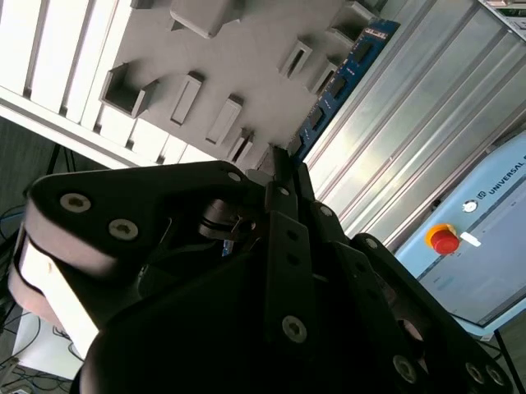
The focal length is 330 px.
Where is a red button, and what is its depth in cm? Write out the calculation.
Position in the image: (445, 241)
Opposite edges: (435, 233), (454, 251)
Span in pixels = √((454 - 435)² + (251 - 233)²) = 26 px
Physical span ≈ 2.9 cm
Depth = focal length · physical span / span in pixels = 330 · 2.9 / 26 = 36.8 cm
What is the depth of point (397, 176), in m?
0.398
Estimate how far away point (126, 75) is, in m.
0.339
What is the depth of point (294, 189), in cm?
14.5
